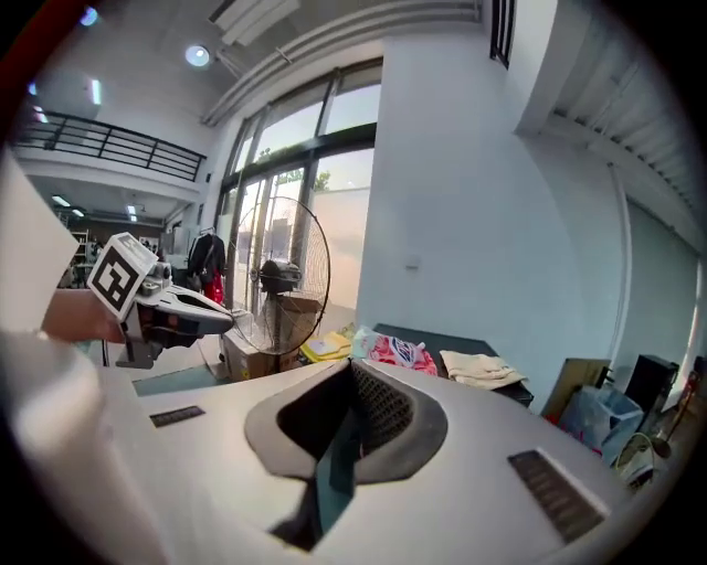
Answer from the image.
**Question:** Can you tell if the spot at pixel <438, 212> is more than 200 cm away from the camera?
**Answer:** no

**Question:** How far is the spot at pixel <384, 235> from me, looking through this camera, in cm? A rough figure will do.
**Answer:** 117 cm

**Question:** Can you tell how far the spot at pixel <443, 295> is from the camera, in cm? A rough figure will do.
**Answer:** 102 cm

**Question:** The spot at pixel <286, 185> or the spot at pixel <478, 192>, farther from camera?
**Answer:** the spot at pixel <286, 185>

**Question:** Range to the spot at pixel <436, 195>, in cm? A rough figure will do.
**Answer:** 101 cm

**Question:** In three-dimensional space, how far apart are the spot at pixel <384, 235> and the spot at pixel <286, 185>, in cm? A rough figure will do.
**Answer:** 175 cm

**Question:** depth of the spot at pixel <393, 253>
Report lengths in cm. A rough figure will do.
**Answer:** 115 cm

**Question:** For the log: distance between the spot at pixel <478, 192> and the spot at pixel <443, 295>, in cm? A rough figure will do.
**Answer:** 75 cm

